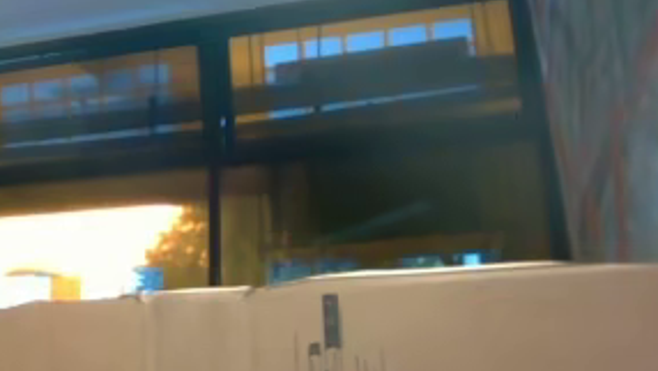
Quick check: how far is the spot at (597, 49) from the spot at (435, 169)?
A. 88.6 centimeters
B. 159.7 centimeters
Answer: A
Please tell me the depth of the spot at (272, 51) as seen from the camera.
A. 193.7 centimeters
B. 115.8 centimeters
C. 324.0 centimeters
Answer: C
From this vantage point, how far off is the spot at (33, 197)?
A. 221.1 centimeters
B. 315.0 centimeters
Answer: B
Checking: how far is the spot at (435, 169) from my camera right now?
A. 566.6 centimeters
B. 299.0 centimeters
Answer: B
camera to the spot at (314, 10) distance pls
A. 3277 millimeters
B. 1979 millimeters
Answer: A
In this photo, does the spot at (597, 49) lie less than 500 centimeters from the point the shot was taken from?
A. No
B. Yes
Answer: B
